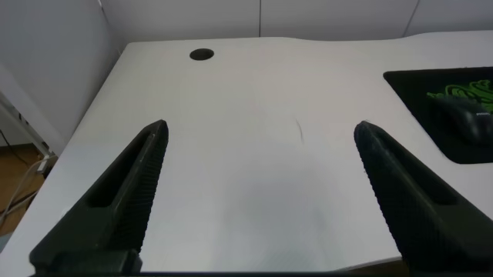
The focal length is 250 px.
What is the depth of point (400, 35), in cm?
69.0
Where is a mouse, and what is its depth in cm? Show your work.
Position in the image: (459, 111)
Edges: (455, 131), (478, 102)
Apparent span = sqrt((478 - 455)^2 + (131 - 102)^2) = 37 px
Physical span ≈ 5.8 cm
Depth = focal length * physical span / apparent span = 250 * 5.8 / 37 = 39.2 cm
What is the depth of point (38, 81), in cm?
36.2
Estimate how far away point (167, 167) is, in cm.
36.9
